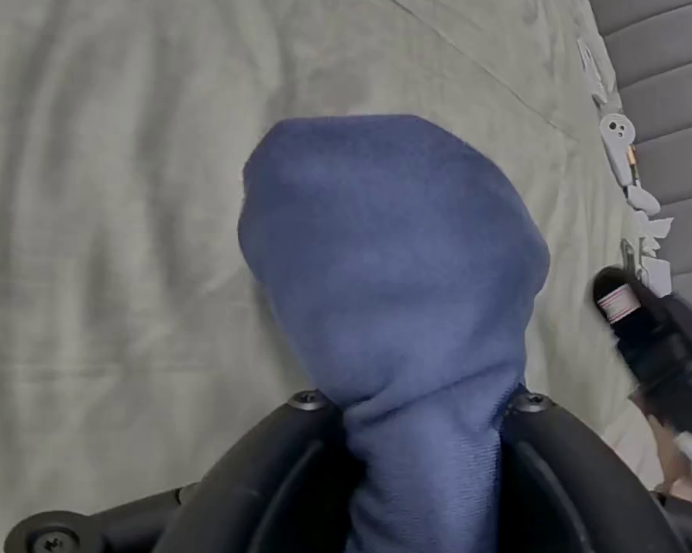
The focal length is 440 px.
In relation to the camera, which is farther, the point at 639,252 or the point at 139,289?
the point at 639,252

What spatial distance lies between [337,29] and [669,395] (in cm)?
28.0

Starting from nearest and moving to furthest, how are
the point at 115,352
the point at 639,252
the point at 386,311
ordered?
1. the point at 386,311
2. the point at 115,352
3. the point at 639,252

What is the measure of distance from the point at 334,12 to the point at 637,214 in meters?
0.814

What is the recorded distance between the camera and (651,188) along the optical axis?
0.838m

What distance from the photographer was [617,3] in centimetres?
84.6

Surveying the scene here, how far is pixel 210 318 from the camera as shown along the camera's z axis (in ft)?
0.489

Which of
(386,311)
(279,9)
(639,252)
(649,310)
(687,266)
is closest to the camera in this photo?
(386,311)

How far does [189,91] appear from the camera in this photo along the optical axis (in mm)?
147

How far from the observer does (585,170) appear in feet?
1.721

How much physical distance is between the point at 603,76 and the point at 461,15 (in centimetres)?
70.9

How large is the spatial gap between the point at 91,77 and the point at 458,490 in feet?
0.503

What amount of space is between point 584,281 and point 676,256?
0.592 meters

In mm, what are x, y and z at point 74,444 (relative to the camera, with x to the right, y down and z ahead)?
(-80, 52, 111)

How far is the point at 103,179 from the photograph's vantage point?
0.125 meters

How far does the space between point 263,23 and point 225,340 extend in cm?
13.3

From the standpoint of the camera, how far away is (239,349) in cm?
15.6

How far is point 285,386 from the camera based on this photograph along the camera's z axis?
166 mm

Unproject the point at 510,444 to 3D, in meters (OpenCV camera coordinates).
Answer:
(0.033, 0.037, 0.086)

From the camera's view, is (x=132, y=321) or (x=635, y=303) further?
(x=635, y=303)

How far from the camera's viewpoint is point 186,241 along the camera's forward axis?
0.145 m

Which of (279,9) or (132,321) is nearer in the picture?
(132,321)

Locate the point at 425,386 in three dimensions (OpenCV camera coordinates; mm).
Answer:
(16, 23, 90)
